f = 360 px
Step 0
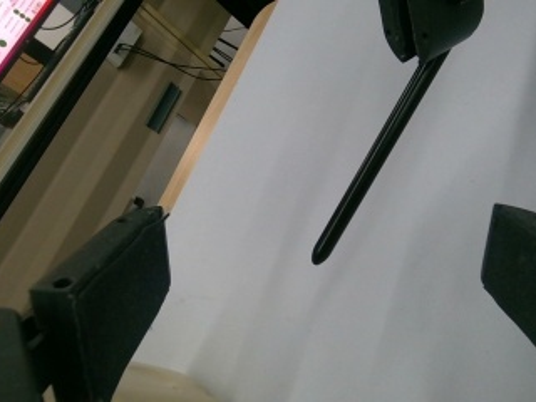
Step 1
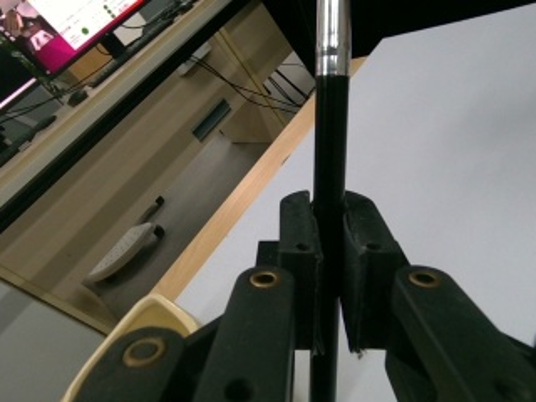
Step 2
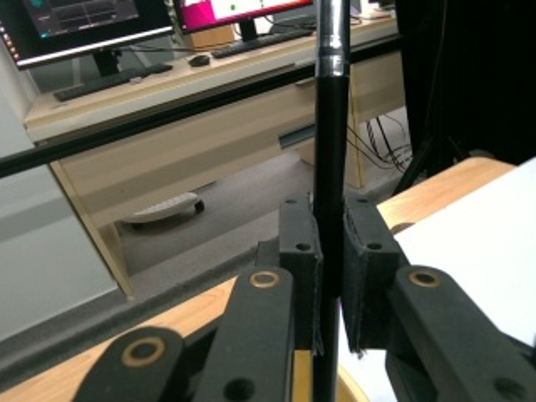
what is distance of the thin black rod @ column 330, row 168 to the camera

9 cm

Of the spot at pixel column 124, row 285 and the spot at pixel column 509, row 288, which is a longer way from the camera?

the spot at pixel column 124, row 285

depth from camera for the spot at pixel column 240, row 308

6 cm

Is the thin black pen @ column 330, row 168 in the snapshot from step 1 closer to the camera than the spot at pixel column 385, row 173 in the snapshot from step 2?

yes

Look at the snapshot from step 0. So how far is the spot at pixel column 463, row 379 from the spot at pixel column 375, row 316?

5 cm

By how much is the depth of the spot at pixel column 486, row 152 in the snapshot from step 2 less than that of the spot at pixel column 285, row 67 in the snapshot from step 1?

40 cm

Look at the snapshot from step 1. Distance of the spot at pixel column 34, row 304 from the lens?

124 cm

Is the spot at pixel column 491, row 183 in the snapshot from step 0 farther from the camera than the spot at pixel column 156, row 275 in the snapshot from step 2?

no

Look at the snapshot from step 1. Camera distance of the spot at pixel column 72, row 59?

153 cm

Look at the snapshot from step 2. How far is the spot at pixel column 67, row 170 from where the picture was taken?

123 cm

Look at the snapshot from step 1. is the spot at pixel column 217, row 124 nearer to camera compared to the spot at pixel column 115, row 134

no

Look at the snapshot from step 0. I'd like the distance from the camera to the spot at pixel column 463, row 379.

14 cm

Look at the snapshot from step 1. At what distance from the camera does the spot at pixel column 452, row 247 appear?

26 cm

